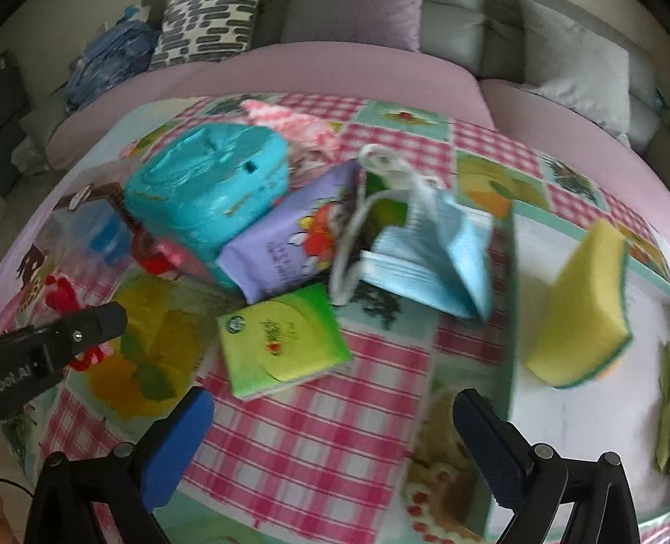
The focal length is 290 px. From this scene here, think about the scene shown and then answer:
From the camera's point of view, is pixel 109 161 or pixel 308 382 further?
pixel 109 161

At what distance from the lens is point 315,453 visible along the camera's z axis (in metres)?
0.13

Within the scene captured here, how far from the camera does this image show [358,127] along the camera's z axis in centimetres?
31.4

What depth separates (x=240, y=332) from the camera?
0.15 metres

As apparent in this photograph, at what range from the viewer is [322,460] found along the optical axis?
0.420 ft

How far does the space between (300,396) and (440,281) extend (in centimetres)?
10.2

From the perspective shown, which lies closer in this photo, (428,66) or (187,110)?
(187,110)

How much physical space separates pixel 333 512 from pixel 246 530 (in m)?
0.05

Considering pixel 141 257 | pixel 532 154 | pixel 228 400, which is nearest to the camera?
pixel 228 400

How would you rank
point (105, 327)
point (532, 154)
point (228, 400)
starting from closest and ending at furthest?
point (105, 327) → point (228, 400) → point (532, 154)

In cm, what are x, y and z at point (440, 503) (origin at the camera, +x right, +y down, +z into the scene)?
(5.9, 12.3, 11.1)

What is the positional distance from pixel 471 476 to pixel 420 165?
269mm

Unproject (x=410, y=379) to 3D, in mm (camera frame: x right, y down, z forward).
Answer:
(44, 61, 153)

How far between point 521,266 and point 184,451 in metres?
0.24

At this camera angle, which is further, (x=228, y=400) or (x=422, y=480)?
(x=228, y=400)

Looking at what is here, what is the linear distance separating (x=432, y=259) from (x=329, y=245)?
0.06 m

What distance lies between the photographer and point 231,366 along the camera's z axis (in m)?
0.14

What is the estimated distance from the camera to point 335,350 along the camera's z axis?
14.1 cm

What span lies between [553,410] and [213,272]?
0.23 meters

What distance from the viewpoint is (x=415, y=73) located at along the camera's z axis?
19.20 inches

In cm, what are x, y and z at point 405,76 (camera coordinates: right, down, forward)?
(13.8, -39.1, 46.3)

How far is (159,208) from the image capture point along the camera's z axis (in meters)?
0.12

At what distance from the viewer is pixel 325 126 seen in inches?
10.17
